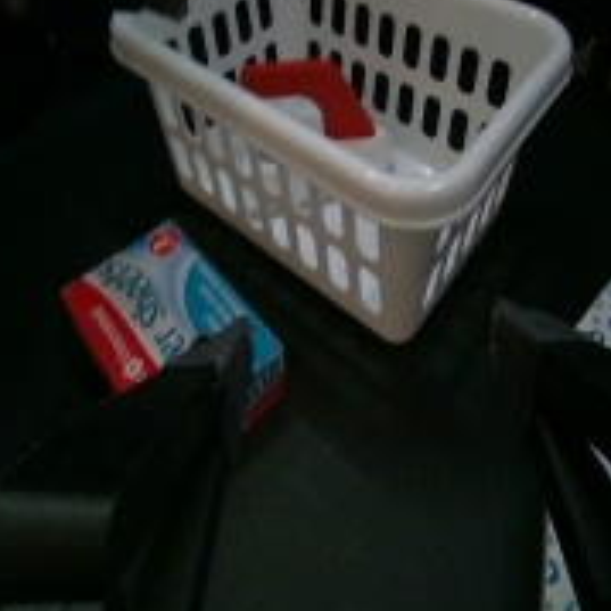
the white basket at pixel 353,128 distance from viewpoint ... 45.3 cm
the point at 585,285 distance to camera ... 37.8 cm
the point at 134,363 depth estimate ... 32.8 cm
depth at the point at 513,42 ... 37.7 cm
